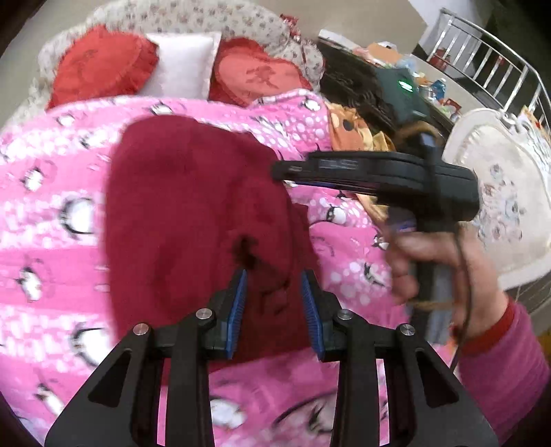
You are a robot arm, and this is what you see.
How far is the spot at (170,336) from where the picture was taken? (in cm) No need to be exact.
7
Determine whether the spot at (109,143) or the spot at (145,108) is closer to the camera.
spot at (109,143)
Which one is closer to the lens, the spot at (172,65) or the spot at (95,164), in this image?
spot at (95,164)
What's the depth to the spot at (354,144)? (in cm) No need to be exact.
40
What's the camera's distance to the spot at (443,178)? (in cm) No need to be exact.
9
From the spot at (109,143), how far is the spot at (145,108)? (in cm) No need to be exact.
11
